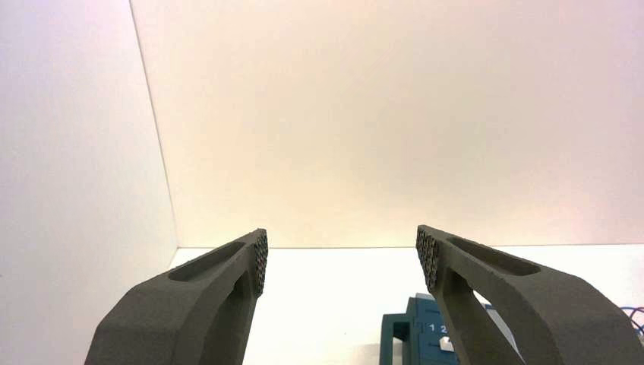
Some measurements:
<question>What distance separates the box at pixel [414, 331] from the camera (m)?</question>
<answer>0.435 m.</answer>
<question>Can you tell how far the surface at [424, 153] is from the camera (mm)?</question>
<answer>620 mm.</answer>
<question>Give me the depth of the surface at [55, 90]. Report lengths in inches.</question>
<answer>14.0 in.</answer>
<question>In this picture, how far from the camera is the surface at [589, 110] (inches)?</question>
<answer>23.2 in.</answer>
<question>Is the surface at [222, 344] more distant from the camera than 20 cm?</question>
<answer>No.</answer>
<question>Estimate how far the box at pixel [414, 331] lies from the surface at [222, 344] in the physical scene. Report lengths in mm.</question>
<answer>394 mm.</answer>
